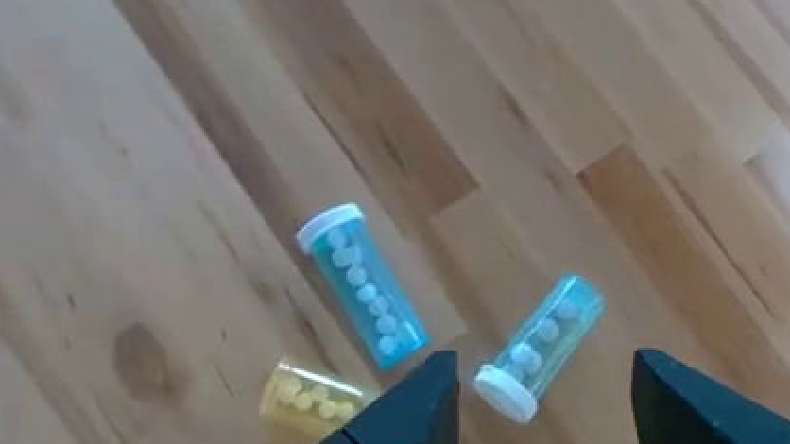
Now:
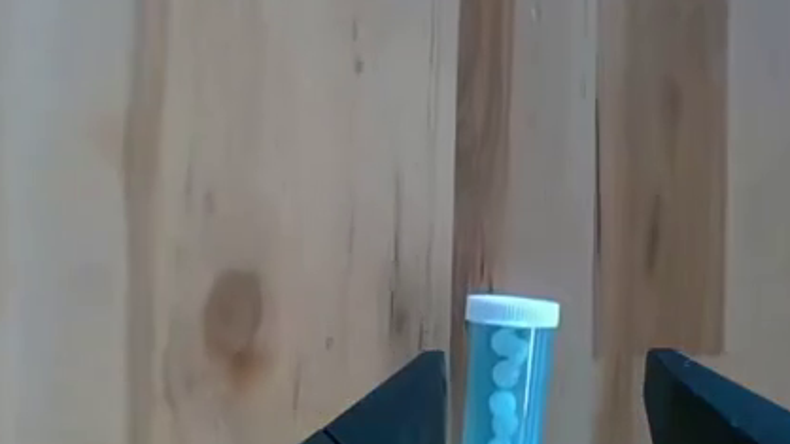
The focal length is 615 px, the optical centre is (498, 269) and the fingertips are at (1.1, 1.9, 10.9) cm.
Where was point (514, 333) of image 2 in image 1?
[344, 246]
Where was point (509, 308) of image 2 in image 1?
[326, 224]
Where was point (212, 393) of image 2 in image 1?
[166, 427]
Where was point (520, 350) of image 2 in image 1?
[354, 253]
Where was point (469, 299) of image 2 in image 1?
[297, 239]
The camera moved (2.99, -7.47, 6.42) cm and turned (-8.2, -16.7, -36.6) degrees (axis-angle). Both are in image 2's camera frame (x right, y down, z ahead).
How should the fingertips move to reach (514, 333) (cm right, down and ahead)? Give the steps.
In image 1: (344, 246)
Lens distortion: small
Corrected for the turn = (344, 246) rotated by (8.2, 16.7, 36.6) degrees = (585, 131)
Shift in y = 131 − 333 = -202 px
Pixels from centre = 131 − 269 = -138 px
Depth = (focal length × move down − pixels from centre × move ahead) / shift = (615 × (-7.47) − (-138) × 6.42) / (-202) = (-4594.05 − (-885.96)) / (-202) = -3708.09 / (-202) = 18.4 cm
Right of the camera = (x − centre x) × depth / focal length = (514 − 498) × 18.4 / 615 = 0.5 cm
Down from the camera = (y − centre y) × depth / focal length = (333 − 269) × 18.4 / 615 = 1.9 cm
Offset = (right, down, depth) − fingertips = (0.5, 1.9, 18.4) − (1.1, 1.9, 10.9) = (-0.6, 0.0, 7.5) cm
Is that point where the fingertips would close? no
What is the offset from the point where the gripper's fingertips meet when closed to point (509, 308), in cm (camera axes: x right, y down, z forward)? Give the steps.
In image 1: (326, 224)
Lens distortion: small
Corrected for the turn = (326, 224) rotated by (8.2, 16.7, 36.6) degrees = (584, 103)
Shift in y = 103 − 308 = -205 px
Pixels from centre = 103 − 269 = -166 px
Depth = (focal length × move down − pixels from centre × move ahead) / shift = (615 × (-7.47) − (-166) × 6.42) / (-205) = (-4594.05 − (-1065.72)) / (-205) = -3528.33 / (-205) = 17.2 cm
Right of the camera = (x − centre x) × depth / focal length = (509 − 498) × 17.2 / 615 = 0.3 cm
Down from the camera = (y − centre y) × depth / focal length = (308 − 269) × 17.2 / 615 = 1.1 cm
Offset = (right, down, depth) − fingertips = (0.3, 1.1, 17.2) − (1.1, 1.9, 10.9) = (-0.8, -0.8, 6.3) cm
Is that point where the fingertips would close? no
